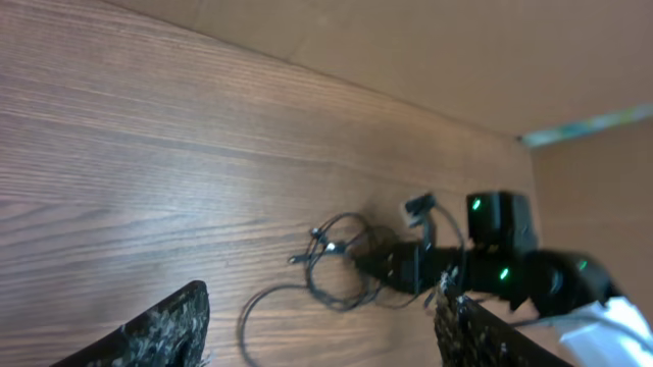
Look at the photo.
Query: Tell me if pixel 311,302 is nearer to the camera than 20 centimeters. Answer yes or no.
Result: no
Query: I'd like to know which is nearer the camera: pixel 599,296 or pixel 621,277. Reply in plain English.
Result: Closer: pixel 599,296
Query: Looking at this photo, what's the depth of pixel 31,137? Reply in plain English.
Result: It's 34.4 centimeters away.
Query: Pixel 31,137 is how far from pixel 311,302? Reply in plain English.
Result: Close to 38.7 centimeters.
Query: I'd like the distance from the camera to pixel 70,159. Reply in plain English.
Result: The depth is 35.8 centimeters.
Query: What is the distance between the camera and pixel 92,302? Reply in plain English.
Result: About 34.5 centimeters from the camera.
Query: what is distance of pixel 251,189 to the camera
Reply in plain English.
Result: 46.3 centimeters from the camera.
